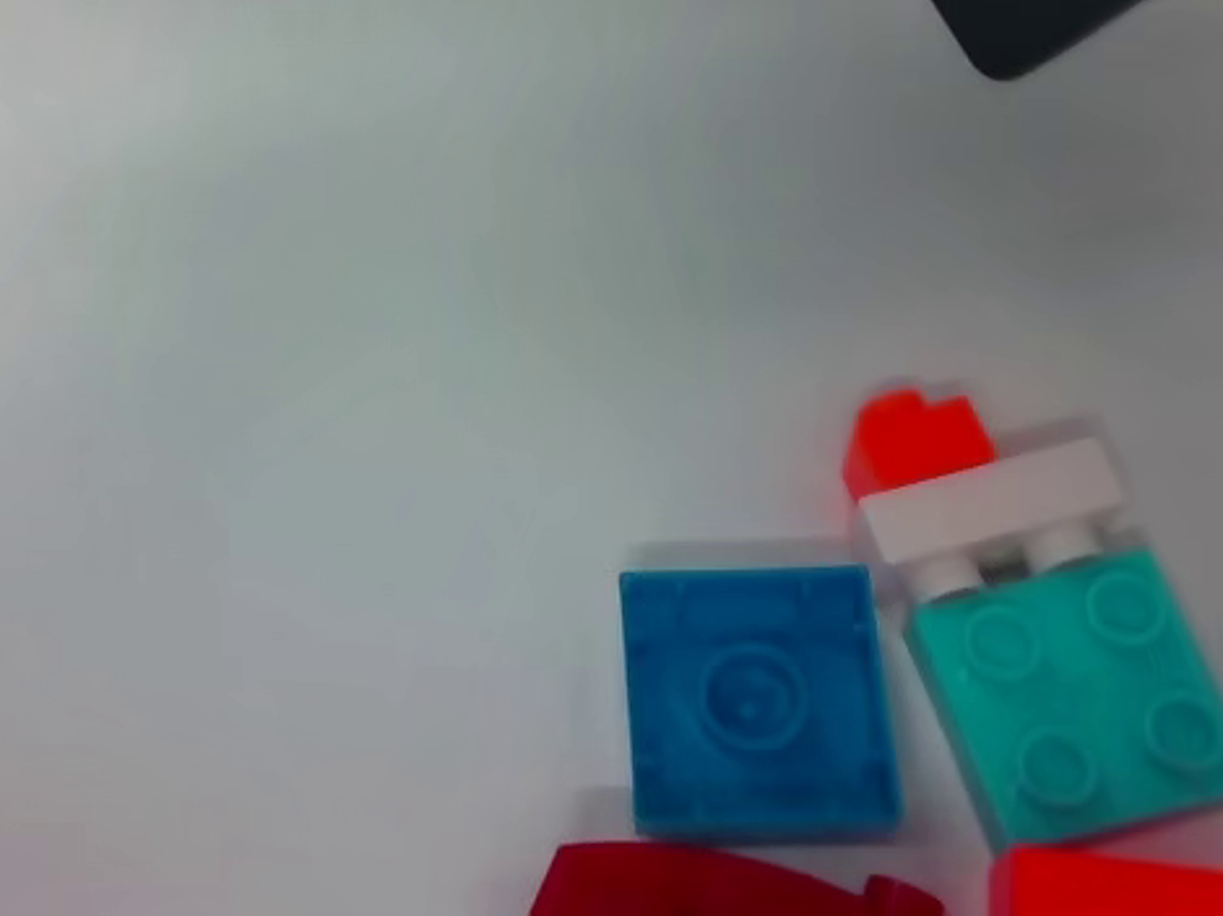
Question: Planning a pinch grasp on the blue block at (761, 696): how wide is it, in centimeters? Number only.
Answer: 3.1

